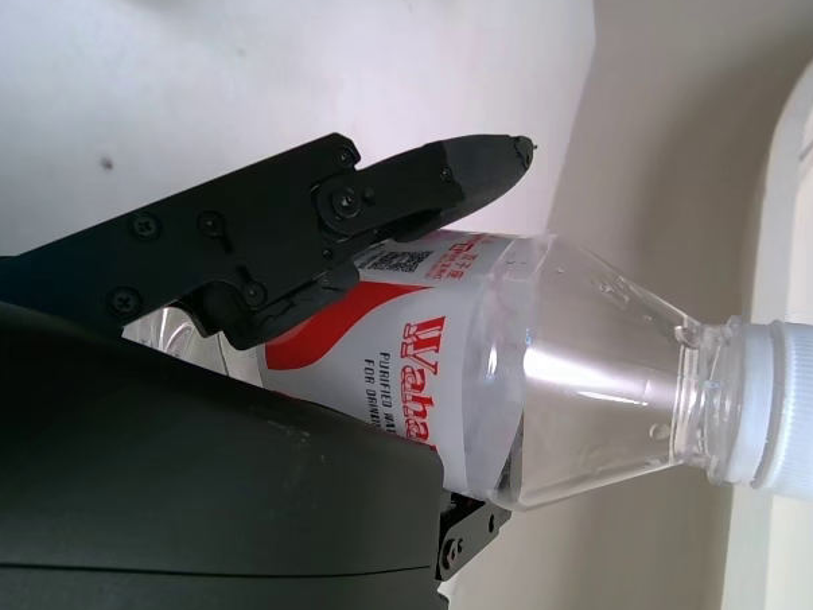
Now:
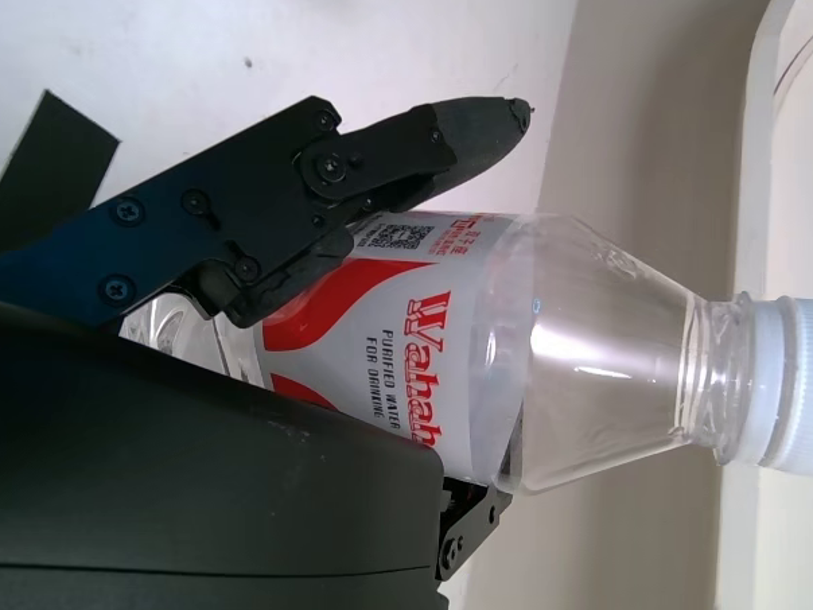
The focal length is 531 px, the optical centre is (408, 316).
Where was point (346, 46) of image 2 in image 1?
[297, 113]
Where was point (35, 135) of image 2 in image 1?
out of view
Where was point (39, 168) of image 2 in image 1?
out of view
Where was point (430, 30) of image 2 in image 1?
[422, 87]
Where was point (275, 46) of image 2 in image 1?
[169, 118]
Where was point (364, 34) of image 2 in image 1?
[327, 95]
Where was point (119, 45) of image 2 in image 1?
out of view
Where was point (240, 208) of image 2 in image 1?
moved
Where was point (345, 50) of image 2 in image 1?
[295, 118]
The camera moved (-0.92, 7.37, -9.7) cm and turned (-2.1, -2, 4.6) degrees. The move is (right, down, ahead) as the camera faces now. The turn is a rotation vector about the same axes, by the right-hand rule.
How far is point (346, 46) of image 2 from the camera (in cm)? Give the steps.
Match in image 1: (297, 113)
Lens distortion: small
Corrected for the turn = (297, 113) rotated by (2.1, 2, -4.6) degrees = (298, 101)
Shift in y = 101 - 46 = 55 px
Pixels from centre = 101 - 316 = -215 px
Depth = (focal length × move down - pixels from centre × move ahead) / shift = (531 × 7.37 - (-215) × (-9.7)) / 55 = (3913.47 - 2085.5) / 55 = 1827.97 / 55 = 33.2 cm
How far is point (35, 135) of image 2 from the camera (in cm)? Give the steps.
Match in image 1: out of view, so can't triangulate
Depth by eye ≈ 17.8 cm
